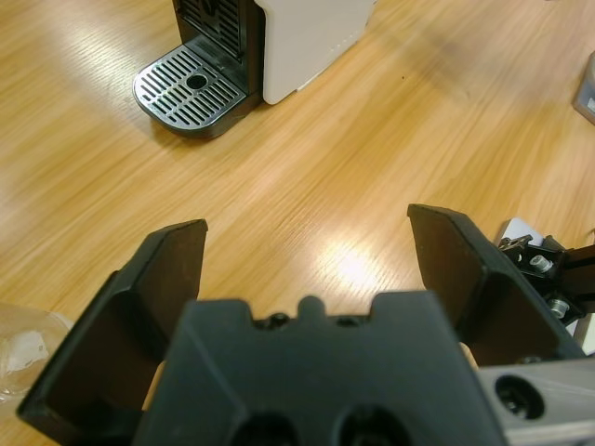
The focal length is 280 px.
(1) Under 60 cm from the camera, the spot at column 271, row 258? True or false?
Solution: true
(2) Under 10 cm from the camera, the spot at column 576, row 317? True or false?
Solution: false
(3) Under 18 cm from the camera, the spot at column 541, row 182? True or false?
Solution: false
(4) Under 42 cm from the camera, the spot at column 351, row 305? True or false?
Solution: true
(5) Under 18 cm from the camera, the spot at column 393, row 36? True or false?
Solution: false
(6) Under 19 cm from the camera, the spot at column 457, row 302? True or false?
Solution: true
